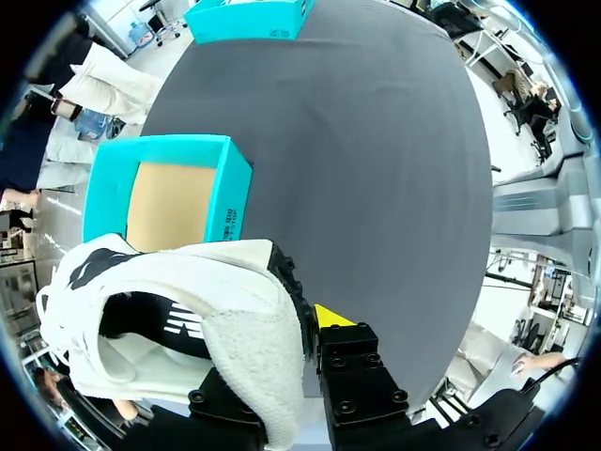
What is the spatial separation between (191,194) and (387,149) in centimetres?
39.9

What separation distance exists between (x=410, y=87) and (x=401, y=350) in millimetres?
662

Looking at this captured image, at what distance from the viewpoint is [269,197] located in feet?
1.137

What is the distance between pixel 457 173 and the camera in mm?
362

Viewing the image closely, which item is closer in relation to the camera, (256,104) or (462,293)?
(256,104)

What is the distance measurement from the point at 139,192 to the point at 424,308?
0.697 metres

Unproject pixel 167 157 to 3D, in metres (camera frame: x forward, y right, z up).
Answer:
(0.282, -0.236, 0.131)

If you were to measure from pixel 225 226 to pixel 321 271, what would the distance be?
7.34 inches

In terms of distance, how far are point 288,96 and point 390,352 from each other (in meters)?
0.611

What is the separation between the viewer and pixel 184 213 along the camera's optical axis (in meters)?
0.335

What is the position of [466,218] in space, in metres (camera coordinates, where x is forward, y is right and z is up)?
(0.365, 0.418, 0.030)

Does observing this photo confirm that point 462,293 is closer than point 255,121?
No

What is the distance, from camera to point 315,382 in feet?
1.171

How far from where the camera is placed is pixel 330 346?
0.238ft

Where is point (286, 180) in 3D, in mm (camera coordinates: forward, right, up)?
(347, -22, 89)

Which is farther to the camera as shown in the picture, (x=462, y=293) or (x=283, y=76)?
(x=462, y=293)

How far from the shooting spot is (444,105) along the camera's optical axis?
0.360 metres

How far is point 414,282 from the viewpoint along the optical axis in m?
0.361

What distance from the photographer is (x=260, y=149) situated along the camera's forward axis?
344mm

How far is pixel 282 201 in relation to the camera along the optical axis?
348 mm

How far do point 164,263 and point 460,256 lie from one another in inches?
21.48
